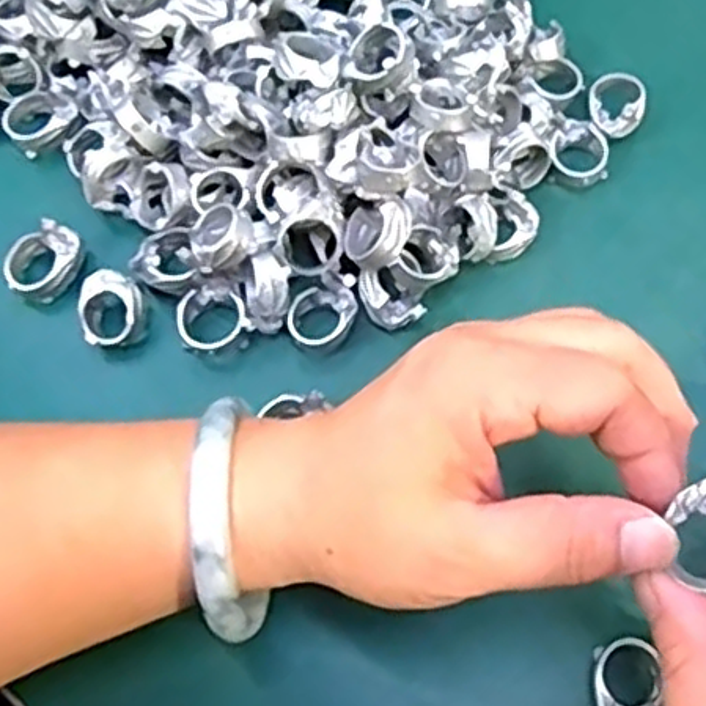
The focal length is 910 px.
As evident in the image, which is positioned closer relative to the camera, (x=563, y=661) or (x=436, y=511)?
(x=436, y=511)

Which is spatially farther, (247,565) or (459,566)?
(247,565)

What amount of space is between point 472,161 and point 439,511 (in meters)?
0.154

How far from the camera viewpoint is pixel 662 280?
1.112 feet

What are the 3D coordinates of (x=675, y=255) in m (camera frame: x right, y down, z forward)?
(0.126, -0.038, 0.343)

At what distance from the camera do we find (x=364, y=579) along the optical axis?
0.779 ft

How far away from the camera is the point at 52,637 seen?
0.914 ft

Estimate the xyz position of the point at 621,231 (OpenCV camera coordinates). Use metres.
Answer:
(0.107, -0.048, 0.351)

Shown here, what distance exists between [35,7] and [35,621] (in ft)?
0.821

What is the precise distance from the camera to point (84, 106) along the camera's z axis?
15.13 inches

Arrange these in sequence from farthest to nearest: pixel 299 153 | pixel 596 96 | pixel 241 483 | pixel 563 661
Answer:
pixel 596 96 > pixel 299 153 > pixel 563 661 > pixel 241 483

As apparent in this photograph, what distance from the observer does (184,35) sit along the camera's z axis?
0.374m

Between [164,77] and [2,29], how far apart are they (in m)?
0.076

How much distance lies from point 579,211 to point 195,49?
173mm

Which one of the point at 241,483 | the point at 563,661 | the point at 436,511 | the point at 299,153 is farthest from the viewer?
the point at 299,153

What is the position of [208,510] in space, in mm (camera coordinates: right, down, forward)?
(-38, 41, 251)

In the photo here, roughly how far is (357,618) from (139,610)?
0.222 feet

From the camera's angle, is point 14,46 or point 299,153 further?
point 14,46

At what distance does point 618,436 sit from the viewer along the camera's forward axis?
23.0cm

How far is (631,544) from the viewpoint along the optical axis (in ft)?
0.728

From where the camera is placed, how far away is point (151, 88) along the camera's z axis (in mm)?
379

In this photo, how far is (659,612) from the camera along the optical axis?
0.734 feet

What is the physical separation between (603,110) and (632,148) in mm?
20
